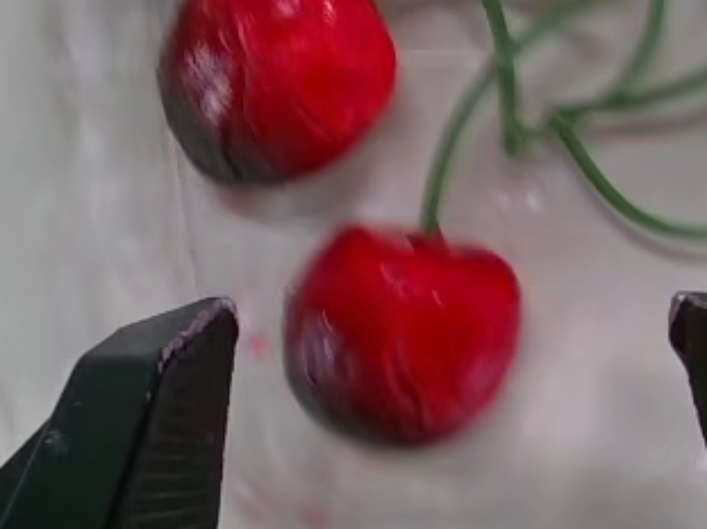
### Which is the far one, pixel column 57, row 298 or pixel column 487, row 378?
Pixel column 57, row 298

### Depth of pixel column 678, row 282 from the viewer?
About 5.2 in

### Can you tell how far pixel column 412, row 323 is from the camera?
About 4.5 in

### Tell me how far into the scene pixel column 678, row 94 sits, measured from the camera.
About 5.0 in

